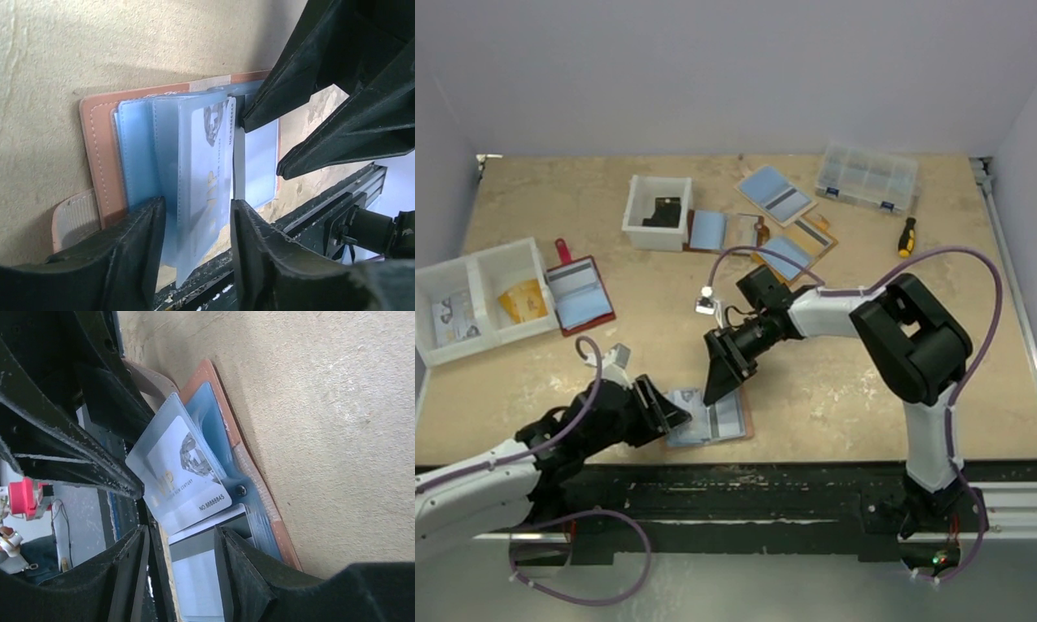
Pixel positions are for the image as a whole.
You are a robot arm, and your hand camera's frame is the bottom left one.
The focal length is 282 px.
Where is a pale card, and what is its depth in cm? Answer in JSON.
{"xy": [191, 473], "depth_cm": 15.9}
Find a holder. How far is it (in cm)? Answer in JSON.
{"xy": [259, 485], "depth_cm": 14.3}
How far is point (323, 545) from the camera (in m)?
0.118
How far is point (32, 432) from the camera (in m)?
0.168
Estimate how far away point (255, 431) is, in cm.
14.5
